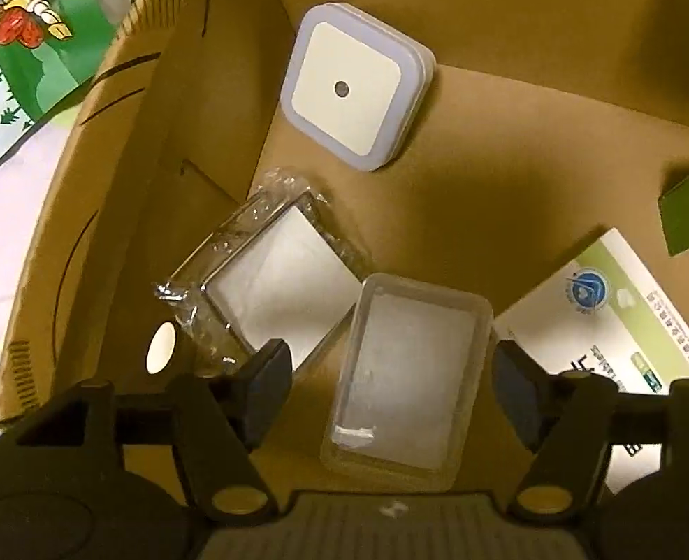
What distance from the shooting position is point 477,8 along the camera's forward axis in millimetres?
200

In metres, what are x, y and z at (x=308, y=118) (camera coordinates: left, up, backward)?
(0.018, 0.075, -0.237)

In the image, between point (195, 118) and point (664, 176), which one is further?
point (664, 176)

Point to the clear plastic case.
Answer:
[406,383]

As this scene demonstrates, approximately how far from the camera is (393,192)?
24.8cm

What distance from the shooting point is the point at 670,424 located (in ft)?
0.25

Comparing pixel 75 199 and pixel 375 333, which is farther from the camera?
pixel 375 333

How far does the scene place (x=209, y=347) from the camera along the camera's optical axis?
207 millimetres

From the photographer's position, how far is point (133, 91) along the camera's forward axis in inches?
5.88

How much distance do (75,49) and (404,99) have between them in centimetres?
19.6

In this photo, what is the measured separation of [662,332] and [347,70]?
17.8cm

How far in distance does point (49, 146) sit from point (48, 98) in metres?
0.03

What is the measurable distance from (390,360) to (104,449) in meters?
0.17

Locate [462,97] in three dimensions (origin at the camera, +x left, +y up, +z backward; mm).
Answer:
(-60, 93, -250)

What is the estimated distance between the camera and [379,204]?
0.25 meters

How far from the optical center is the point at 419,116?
25.2 cm

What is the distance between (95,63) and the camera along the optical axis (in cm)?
25.9

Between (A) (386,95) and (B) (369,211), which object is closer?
(A) (386,95)
